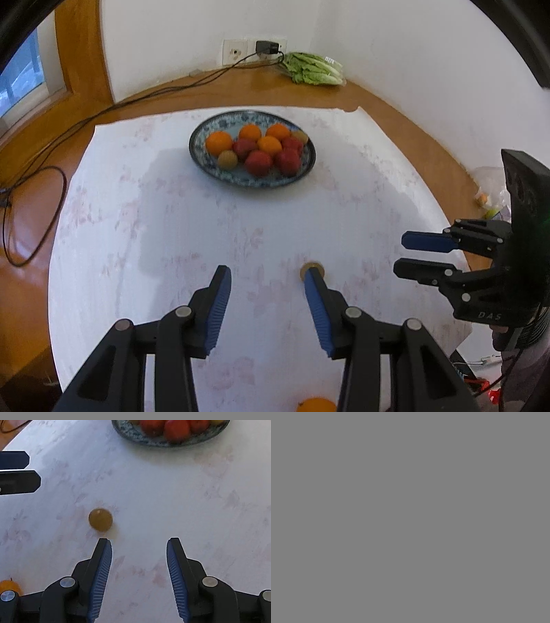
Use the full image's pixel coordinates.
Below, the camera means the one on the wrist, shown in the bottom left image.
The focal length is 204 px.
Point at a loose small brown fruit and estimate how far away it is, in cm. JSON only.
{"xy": [100, 520], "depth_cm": 19.4}
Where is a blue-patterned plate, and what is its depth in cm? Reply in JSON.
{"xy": [120, 420], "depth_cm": 28.9}
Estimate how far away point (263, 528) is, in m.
0.174
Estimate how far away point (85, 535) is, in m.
0.207
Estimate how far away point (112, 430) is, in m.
0.297
